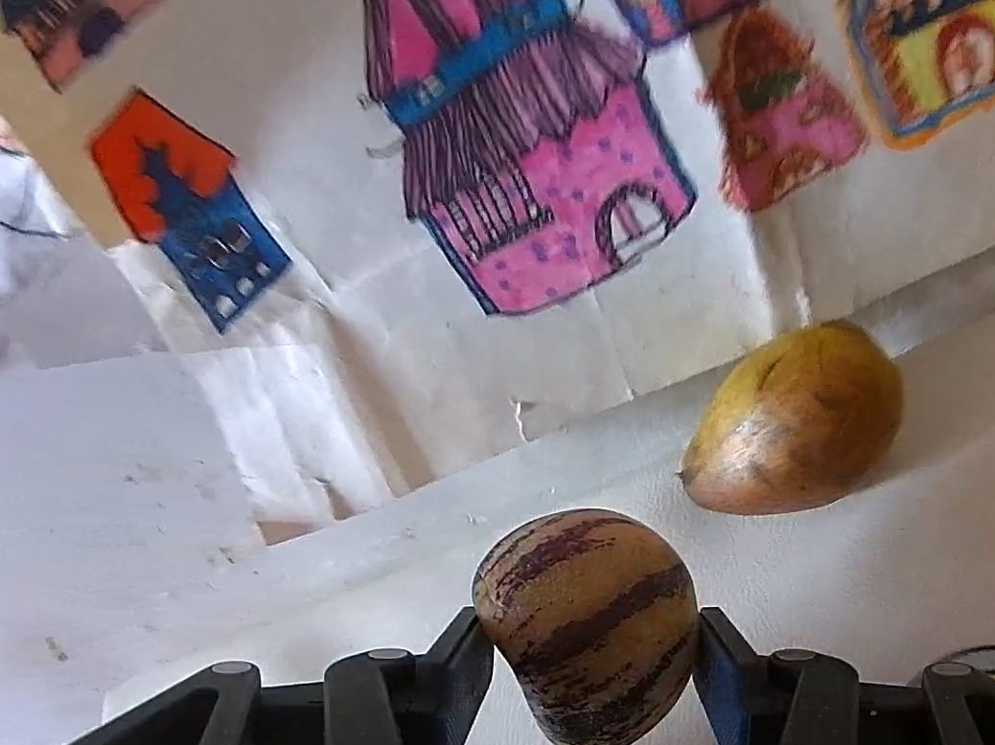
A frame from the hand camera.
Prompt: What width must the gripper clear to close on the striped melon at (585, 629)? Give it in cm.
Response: Just about 3.6 centimetres.

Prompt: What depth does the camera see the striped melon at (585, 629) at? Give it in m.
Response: It's roughly 0.116 metres from the lens.

